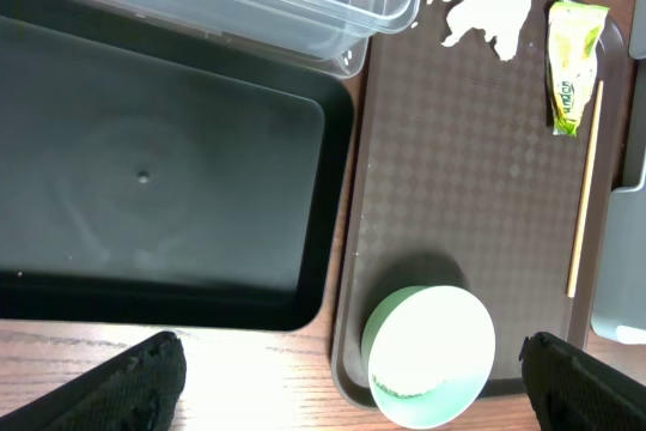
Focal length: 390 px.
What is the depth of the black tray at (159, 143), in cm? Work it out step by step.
Actual size ≈ 19.3 cm
Edge pixels: (148, 324), (161, 29)
Apparent size = √((161 - 148)² + (324 - 29)²) = 295 px
Depth = focal length · actual size / apparent size = 390 · 19.3 / 295 = 25.5 cm
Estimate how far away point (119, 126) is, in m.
0.264
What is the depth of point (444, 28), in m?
0.350
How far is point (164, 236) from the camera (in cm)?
27.9
